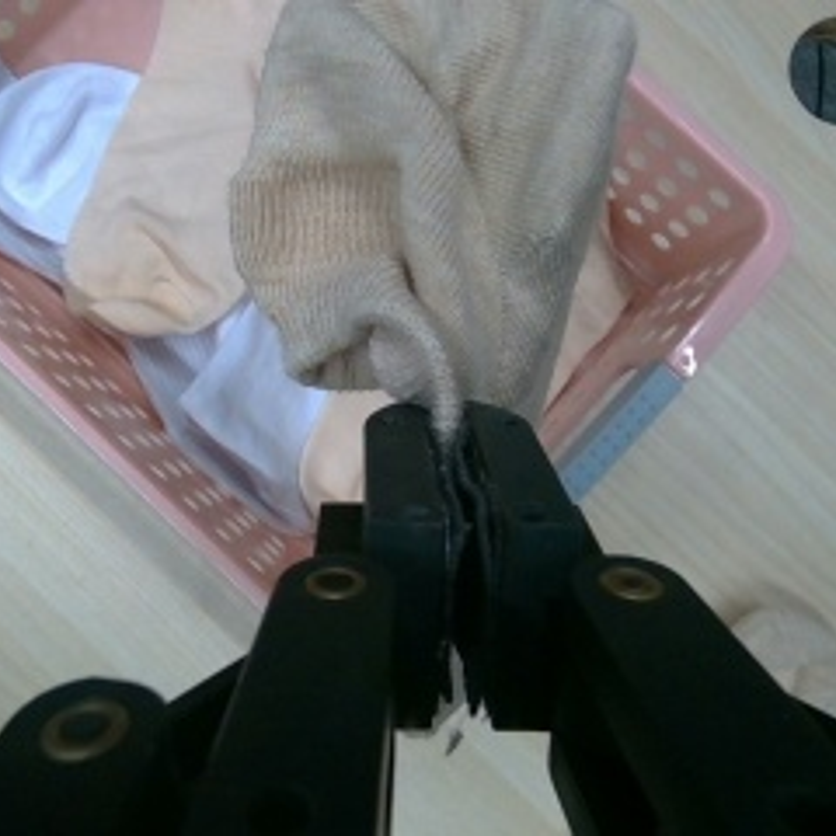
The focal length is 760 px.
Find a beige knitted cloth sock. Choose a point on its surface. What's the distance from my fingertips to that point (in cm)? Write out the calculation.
Where the fingertips would meet: at (434, 461), depth ≈ 11.2 cm
Beige knitted cloth sock: at (419, 182), depth ≈ 11.3 cm
Ahead = object depth - fingertip depth = 11.3 - 11.2 = 0.1 cm
Right of the fingertips ≈ -0.2 cm
Down from the fingertips ≈ -4.2 cm
Distance = sqrt(ahead^2 + right^2 + down^2) = sqrt(0.1^2 + (-0.2)^2 + (-4.2)^2) = 4.2 cm
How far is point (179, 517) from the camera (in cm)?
23.9
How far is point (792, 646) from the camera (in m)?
0.320
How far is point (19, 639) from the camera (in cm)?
32.0
